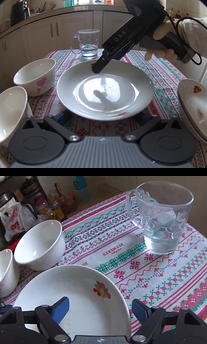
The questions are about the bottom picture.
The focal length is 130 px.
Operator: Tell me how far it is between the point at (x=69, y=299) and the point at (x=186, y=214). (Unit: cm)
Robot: 18.9
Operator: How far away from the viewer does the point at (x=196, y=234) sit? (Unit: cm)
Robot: 20.5
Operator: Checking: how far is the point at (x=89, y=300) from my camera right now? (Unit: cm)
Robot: 16.6
